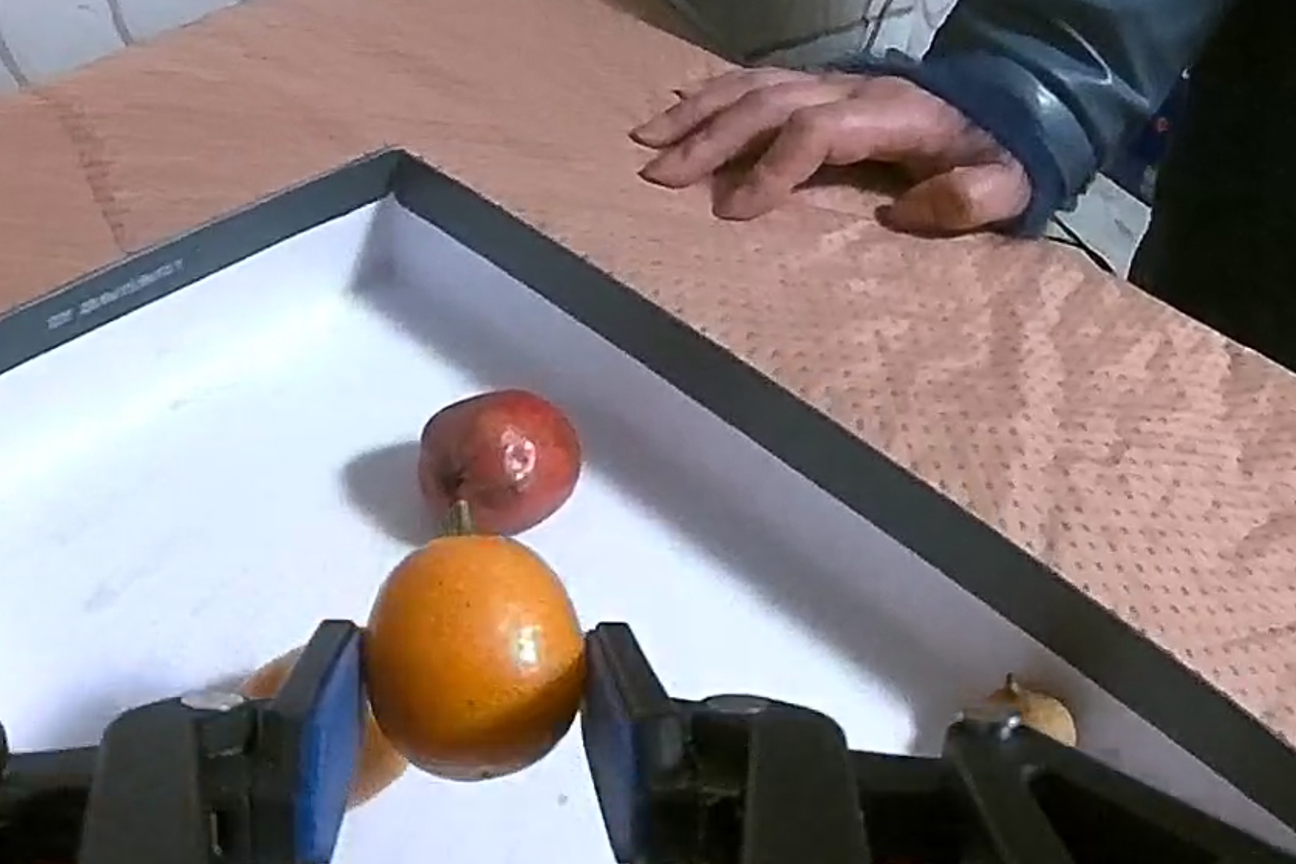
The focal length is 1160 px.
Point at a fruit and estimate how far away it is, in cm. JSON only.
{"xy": [498, 453], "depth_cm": 24.8}
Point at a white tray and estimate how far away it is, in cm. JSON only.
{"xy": [121, 495], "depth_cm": 26.5}
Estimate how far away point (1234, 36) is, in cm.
44.6
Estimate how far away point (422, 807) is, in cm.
21.2
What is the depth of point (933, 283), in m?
0.369
